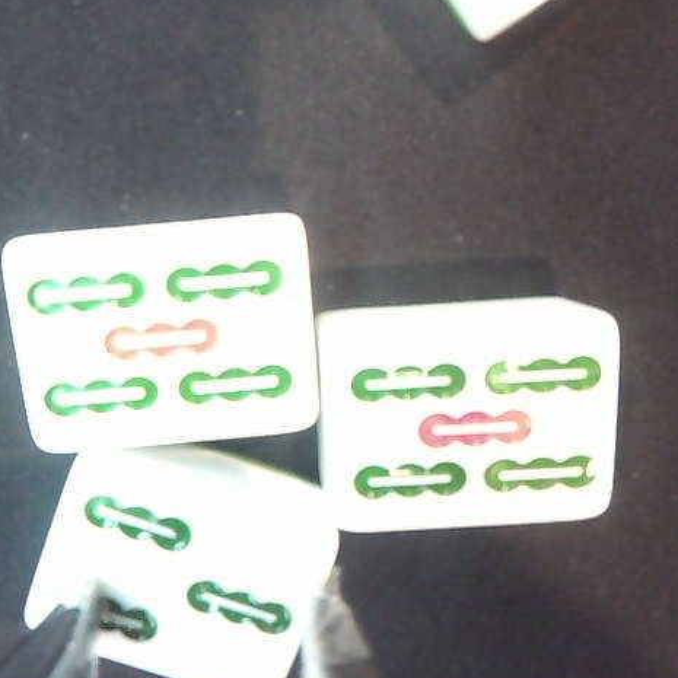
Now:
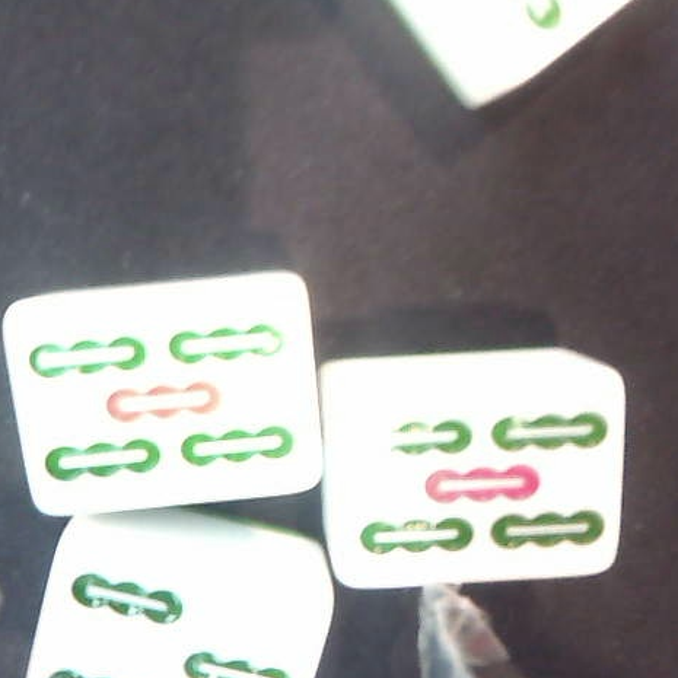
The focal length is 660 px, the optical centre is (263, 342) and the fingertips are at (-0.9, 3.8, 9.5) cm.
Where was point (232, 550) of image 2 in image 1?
[232, 485]
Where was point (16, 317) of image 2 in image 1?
[14, 248]
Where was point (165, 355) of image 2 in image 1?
[163, 292]
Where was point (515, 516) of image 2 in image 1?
[508, 461]
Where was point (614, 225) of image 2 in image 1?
[619, 168]
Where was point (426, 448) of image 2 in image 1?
[419, 392]
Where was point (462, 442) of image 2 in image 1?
[455, 386]
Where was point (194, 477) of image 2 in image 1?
[192, 415]
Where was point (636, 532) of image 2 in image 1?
[633, 480]
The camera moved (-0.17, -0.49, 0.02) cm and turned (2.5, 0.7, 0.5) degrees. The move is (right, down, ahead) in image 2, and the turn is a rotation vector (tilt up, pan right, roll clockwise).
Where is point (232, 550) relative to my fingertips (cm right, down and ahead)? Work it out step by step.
In image 1: (232, 485)
Lens distortion: small
Without the rotation = (232, 485) rotated by (-2.5, -0.7, -0.5) degrees = (225, 516)
Parallax in y = 516 − 550 = -34 px
Pixels from centre = 516 − 342 = 174 px
Depth = (focal length × move down − pixels from centre × move ahead) / parallax = (660 × (-0.49) − 174 × 0.02) / (-34) = (-323.4 − 3.48) / (-34) = -326.88 / (-34) = 9.6 cm
Right of the camera = (x − centre x) × depth / focal length = (232 − 263) × 9.6 / 660 = -0.5 cm
Down from the camera = (y − centre y) × depth / focal length = (550 − 342) × 9.6 / 660 = 3.0 cm
Offset = (right, down, depth) − fingertips = (-0.5, 3.0, 9.6) − (-0.9, 3.8, 9.5) = (0.4, -0.8, 0.1) cm
Would the fingertips close on that exact spot? yes
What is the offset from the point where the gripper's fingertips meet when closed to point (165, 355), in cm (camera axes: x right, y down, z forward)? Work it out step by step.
In image 1: (163, 292)
Lens distortion: small
Without the rotation = (163, 292) rotated by (-2.5, -0.7, -0.5) degrees = (155, 322)
Parallax in y = 322 − 355 = -33 px
Pixels from centre = 322 − 342 = -20 px
Depth = (focal length × move down − pixels from centre × move ahead) / parallax = (660 × (-0.49) − (-20) × 0.02) / (-33) = (-323.4 − (-0.4)) / (-33) = -323 / (-33) = 9.8 cm
Right of the camera = (x − centre x) × depth / focal length = (165 − 263) × 9.8 / 660 = -1.5 cm
Down from the camera = (y − centre y) × depth / focal length = (355 − 342) × 9.8 / 660 = 0.2 cm
Offset = (right, down, depth) − fingertips = (-1.5, 0.2, 9.8) − (-0.9, 3.8, 9.5) = (-0.6, -3.6, 0.3) cm
Would the fingertips close on that exact spot? no
